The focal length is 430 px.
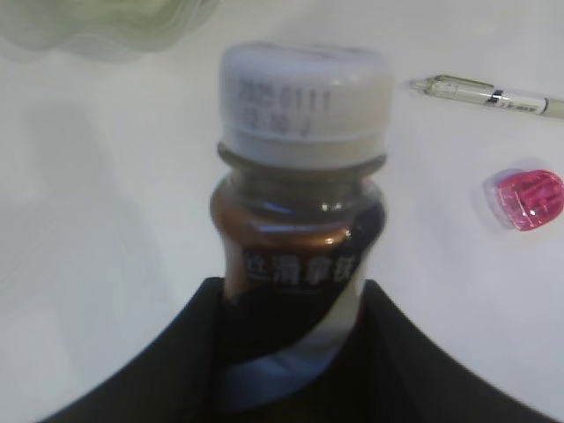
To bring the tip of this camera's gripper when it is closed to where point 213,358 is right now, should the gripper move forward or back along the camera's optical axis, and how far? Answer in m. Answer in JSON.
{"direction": "back", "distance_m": 0.025}

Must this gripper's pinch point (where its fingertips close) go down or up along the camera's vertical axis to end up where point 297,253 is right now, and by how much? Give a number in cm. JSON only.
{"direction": "up", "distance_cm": 2.2}

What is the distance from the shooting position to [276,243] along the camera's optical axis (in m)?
0.08

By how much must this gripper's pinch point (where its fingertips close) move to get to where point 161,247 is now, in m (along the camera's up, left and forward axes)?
(-0.002, 0.084, 0.171)

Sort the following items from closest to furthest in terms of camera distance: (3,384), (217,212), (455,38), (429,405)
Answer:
(429,405), (217,212), (3,384), (455,38)

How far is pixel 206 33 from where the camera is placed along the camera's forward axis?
0.996 ft

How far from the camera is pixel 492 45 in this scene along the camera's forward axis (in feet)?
1.04

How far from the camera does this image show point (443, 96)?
1.010 ft

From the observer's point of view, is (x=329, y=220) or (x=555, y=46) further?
(x=555, y=46)

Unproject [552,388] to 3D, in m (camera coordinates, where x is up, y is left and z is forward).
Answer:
(-0.133, -0.187, 0.303)

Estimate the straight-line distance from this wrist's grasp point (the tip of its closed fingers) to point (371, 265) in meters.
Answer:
0.19

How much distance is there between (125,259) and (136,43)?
14.7cm

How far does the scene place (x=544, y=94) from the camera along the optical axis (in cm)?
31.7

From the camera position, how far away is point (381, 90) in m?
0.31

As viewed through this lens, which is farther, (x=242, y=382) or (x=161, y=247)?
(x=161, y=247)

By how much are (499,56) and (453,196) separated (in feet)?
0.35

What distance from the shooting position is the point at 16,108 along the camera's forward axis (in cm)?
29.1

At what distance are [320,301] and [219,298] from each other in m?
0.03

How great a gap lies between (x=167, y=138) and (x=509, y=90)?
24.4cm

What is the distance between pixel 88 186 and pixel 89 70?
79 mm

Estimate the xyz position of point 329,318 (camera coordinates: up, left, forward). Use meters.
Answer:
(-0.024, -0.009, 0.084)

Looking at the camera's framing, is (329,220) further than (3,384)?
No

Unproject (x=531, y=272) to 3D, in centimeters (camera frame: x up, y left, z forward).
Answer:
(-5.4, -17.5, 30.8)

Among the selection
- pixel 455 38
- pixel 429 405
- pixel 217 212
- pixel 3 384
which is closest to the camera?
pixel 429 405

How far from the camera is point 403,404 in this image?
2.86 inches

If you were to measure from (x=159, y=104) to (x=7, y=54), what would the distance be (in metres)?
0.11

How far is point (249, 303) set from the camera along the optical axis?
84mm
